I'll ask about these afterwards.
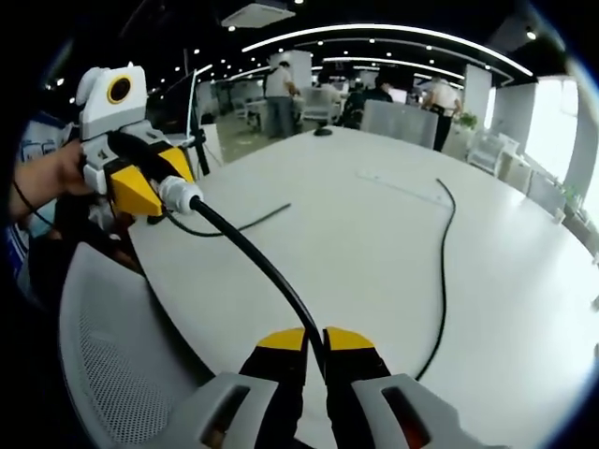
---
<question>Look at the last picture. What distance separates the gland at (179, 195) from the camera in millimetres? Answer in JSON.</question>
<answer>{"result_mm": 92}</answer>
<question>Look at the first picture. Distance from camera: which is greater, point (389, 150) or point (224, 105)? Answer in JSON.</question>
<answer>{"result": "point (224, 105)"}</answer>
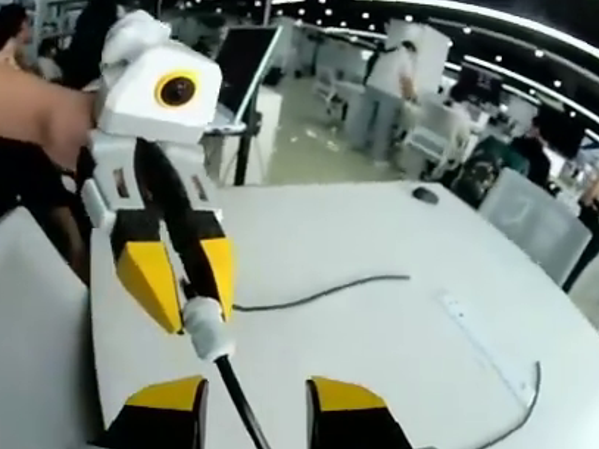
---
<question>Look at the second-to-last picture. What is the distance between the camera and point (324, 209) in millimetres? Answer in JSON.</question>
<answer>{"result_mm": 429}</answer>
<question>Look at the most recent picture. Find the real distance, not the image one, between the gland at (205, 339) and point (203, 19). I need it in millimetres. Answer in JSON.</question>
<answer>{"result_mm": 5401}</answer>
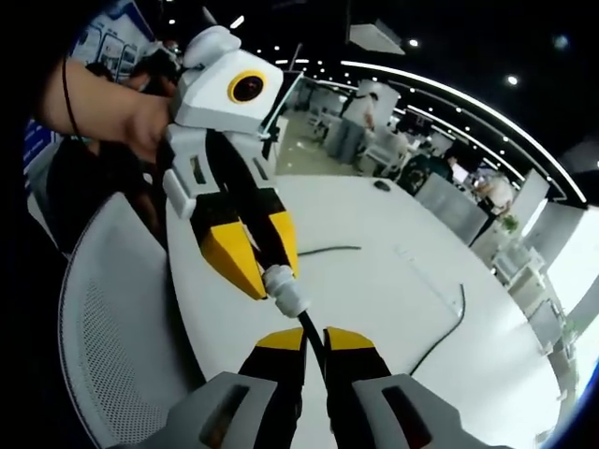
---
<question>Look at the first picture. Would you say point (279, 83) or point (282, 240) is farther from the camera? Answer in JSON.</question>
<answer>{"result": "point (279, 83)"}</answer>
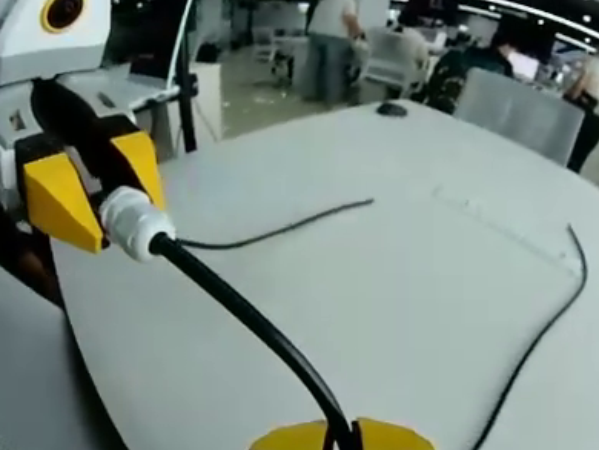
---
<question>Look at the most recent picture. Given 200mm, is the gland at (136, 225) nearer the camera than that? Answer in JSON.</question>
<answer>{"result": true}</answer>
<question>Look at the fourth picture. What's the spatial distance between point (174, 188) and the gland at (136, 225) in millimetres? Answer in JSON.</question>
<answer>{"result_mm": 471}</answer>
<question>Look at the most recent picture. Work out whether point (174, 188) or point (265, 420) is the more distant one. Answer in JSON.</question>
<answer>{"result": "point (174, 188)"}</answer>
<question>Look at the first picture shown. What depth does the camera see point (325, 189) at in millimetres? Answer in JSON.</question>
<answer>{"result_mm": 497}</answer>
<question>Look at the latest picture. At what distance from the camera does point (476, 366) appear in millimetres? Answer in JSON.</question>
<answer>{"result_mm": 267}</answer>
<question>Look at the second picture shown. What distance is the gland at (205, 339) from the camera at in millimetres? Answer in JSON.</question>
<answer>{"result_mm": 126}</answer>
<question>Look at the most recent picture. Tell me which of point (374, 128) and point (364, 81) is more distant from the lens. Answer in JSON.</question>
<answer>{"result": "point (364, 81)"}</answer>
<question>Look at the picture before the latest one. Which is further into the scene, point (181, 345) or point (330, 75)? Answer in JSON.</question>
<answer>{"result": "point (330, 75)"}</answer>
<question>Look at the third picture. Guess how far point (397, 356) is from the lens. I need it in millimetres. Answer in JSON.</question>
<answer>{"result_mm": 291}</answer>
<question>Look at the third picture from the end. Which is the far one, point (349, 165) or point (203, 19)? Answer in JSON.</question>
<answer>{"result": "point (203, 19)"}</answer>
